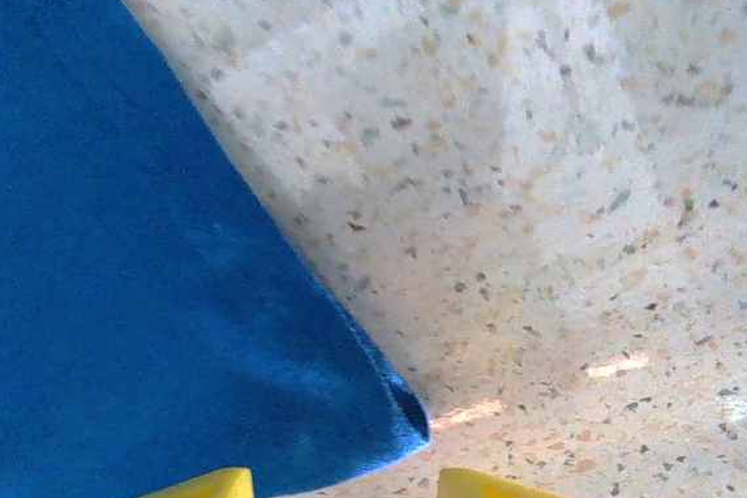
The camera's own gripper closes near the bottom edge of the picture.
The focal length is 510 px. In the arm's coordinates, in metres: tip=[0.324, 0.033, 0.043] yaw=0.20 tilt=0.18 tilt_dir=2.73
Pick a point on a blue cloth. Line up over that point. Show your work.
Blue cloth: pixel (128, 334)
Spot straight below the gripper: (363, 403)
Error right in the image ≈ -0.059 m
Error up in the image ≈ 0.014 m
Image right, in the arm's axes = (cos(yaw), sin(yaw)) = (cos(0.20), sin(0.20)) = (0.980, 0.199)
Image up, in the arm's axes = (-sin(yaw), cos(yaw)) = (-0.199, 0.980)
Move = error right · image right + error up · image up = -0.059 · (0.980, 0.199) + 0.014 · (-0.199, 0.980) = (-0.061, 0.002) m
Target = tip + move = (0.324, 0.033) + (-0.061, 0.002) = (0.263, 0.035) m
Distance to move = √((-0.061)² + 0.002²) = 0.061 m
Lined up already (within 0.02 m)? 0.061 ≥ 0.02, so no
